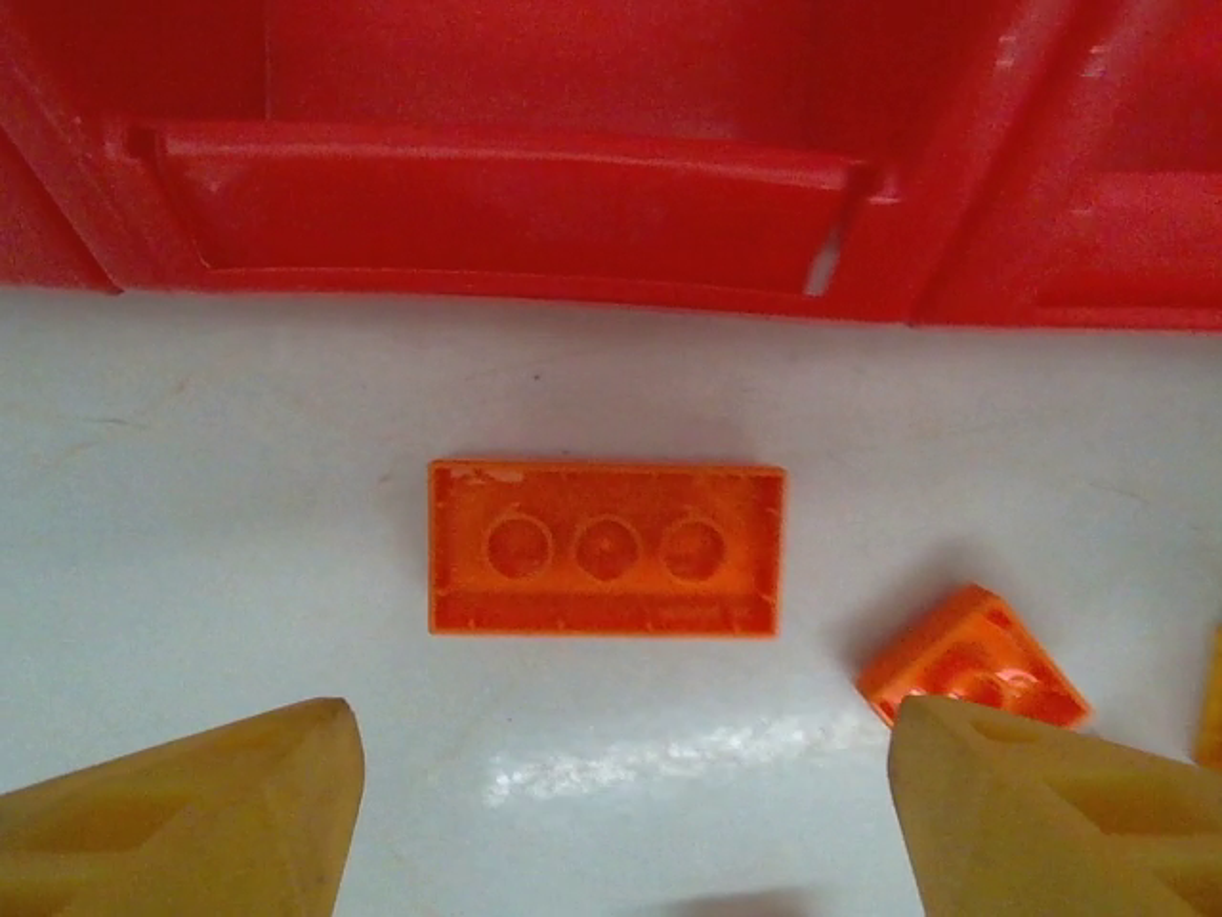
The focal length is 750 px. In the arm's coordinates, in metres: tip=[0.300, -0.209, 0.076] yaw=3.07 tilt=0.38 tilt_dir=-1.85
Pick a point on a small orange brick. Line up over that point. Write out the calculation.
Small orange brick: pixel (955, 660)
Going straight down, the gripper lands at: (604, 628)
Gap right in the image ≈ 0.068 m
Gap up in the image ≈ -0.009 m
Image right, in the arm's axes = (cos(yaw), sin(yaw)) = (cos(3.07), sin(3.07)) = (-0.997, 0.072)
Image up, in the arm's axes = (-sin(yaw), cos(yaw)) = (-0.072, -0.997)
Move = gap right * image right + gap up * image up = 0.068 * (-0.997, 0.072) + (-0.009) * (-0.072, -0.997) = (-0.067, 0.014) m
New position = tip + move = (0.300, -0.209) + (-0.067, 0.014) = (0.233, -0.195) m
Distance to move = sqrt((-0.067)^2 + 0.014^2) = 0.068 m
Lined up before moving (within 0.02 m)? 0.068 >= 0.02, so no
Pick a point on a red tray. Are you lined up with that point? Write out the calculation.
Red tray: pixel (516, 191)
Going straight down, the gripper lands at: (604, 628)
Gap right in the image ≈ -0.012 m
Gap up in the image ≈ 0.070 m
Image right, in the arm's axes = (cos(yaw), sin(yaw)) = (cos(3.07), sin(3.07)) = (-0.997, 0.072)
Image up, in the arm's axes = (-sin(yaw), cos(yaw)) = (-0.072, -0.997)
Move = gap right * image right + gap up * image up = -0.012 * (-0.997, 0.072) + 0.070 * (-0.072, -0.997) = (0.007, -0.071) m
New position = tip + move = (0.300, -0.209) + (0.007, -0.071) = (0.307, -0.280) m
Distance to move = sqrt(0.007^2 + (-0.071)^2) = 0.071 m
Lined up (within 0.02 m)? 0.071 >= 0.02, so no
